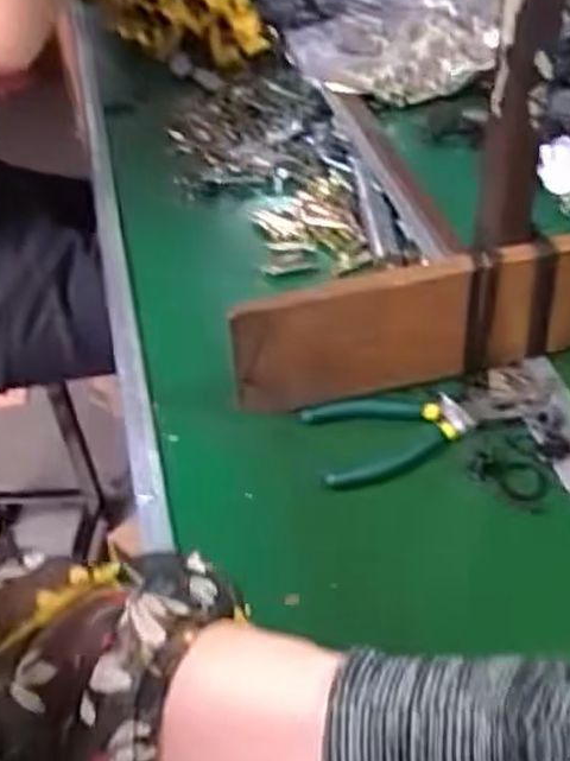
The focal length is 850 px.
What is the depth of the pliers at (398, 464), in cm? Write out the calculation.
Edges: (303, 424), (449, 395)
Physical size across the line of sight ≈ 10.2 cm
Apparent size = √((449 − 303)² + (424 − 395)²) = 149 px
Depth = focal length × physical size / apparent size = 850 × 10.2 / 149 = 58.2 cm
